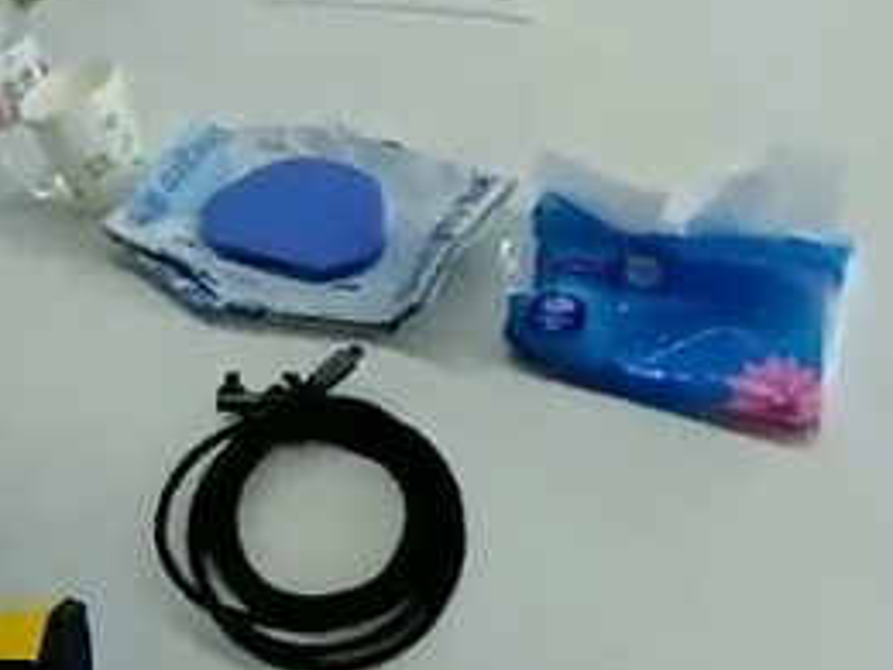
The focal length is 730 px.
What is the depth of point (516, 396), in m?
0.30
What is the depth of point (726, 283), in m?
0.28
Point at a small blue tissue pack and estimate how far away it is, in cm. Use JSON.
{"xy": [317, 225], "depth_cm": 37.8}
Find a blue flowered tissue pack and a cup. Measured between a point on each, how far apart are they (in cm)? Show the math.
Blue flowered tissue pack: pixel (698, 310), depth ≈ 29.0 cm
Cup: pixel (80, 118), depth ≈ 38.0 cm
Gap across the image ≈ 35.2 cm
Depth gap = 38.0 - 29.0 = 9.0 cm
Total distance = √(gap across the image² + depth gap²) = √(35.2² + 9.0²) = 36.3 cm
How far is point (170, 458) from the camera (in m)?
0.29
